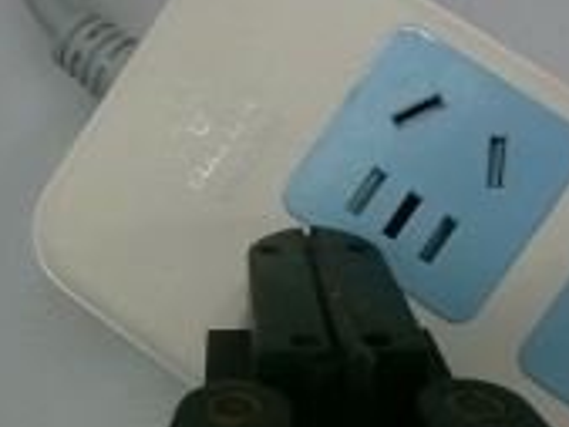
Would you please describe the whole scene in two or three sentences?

A white power strip with light blue socket panels lies at an angle on a plain greyish surface, with a grey cable leaving its upper left end. A black gripper reaches in from the bottom of the picture, in front of the strip.

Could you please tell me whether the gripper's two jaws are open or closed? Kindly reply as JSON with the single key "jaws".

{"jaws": "closed"}

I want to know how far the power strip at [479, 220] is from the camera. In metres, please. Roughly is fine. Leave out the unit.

0.11

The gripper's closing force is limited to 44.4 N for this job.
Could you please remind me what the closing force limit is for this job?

The closing force limit is 44.4 N.

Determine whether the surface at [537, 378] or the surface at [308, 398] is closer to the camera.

surface at [308, 398]

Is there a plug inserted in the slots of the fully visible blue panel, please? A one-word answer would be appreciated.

No

